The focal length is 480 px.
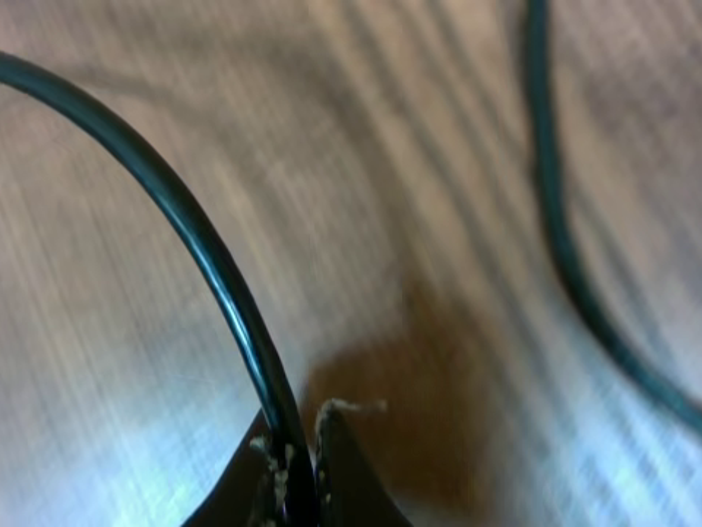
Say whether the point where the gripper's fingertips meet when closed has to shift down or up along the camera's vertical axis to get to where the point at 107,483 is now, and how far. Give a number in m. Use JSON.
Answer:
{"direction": "down", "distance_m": 0.020}

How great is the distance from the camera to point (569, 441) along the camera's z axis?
0.095 meters

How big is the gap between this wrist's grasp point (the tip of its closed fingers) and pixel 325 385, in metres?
0.012

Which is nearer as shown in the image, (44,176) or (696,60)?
(696,60)

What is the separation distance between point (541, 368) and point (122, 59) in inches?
4.69

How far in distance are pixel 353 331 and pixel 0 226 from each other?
0.097m

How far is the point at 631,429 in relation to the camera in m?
0.094

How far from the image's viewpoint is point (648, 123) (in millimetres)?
95

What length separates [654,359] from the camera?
9.3 cm

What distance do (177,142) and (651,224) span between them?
0.333ft

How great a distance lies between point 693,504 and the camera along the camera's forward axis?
9.2 cm

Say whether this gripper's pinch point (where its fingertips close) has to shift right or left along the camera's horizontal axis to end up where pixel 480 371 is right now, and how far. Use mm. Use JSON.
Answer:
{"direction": "right", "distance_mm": 35}

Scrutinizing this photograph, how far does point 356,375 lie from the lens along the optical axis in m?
0.102

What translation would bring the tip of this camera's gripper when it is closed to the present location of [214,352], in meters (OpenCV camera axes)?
(-0.022, -0.014, 0.012)

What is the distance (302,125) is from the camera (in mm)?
105

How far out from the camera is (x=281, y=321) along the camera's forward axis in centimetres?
10.4

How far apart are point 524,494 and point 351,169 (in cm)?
7.4

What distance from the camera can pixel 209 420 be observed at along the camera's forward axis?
0.107 metres

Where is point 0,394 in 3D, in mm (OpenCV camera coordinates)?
(-92, 34, 116)

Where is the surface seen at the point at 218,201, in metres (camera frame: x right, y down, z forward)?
(-0.031, -0.014, 0.108)

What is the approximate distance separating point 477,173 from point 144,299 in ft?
0.265

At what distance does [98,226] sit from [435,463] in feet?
0.312

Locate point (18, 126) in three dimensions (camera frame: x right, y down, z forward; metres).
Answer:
(-0.088, -0.036, 0.117)
